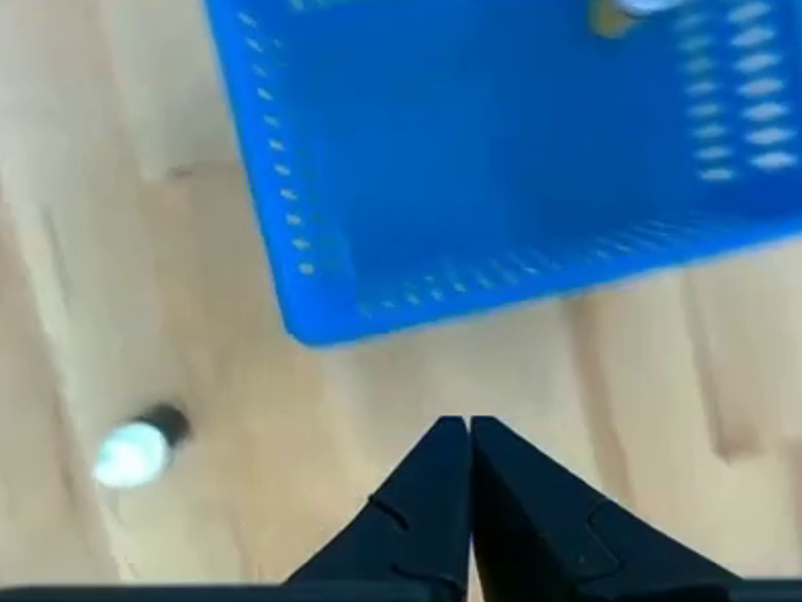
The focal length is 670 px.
1. closer to camera: the tiny white-capped bottle near (x=134, y=451) or the blue basket near (x=524, y=140)?
The closer one is the tiny white-capped bottle.
2. Find the true width of the tiny white-capped bottle near (x=134, y=451).
roughly 1.9 centimetres
3. In three-dimensional space, how far apart are the tiny white-capped bottle near (x=134, y=451) and the blue basket near (x=524, y=140)?
It's about 16.1 centimetres.
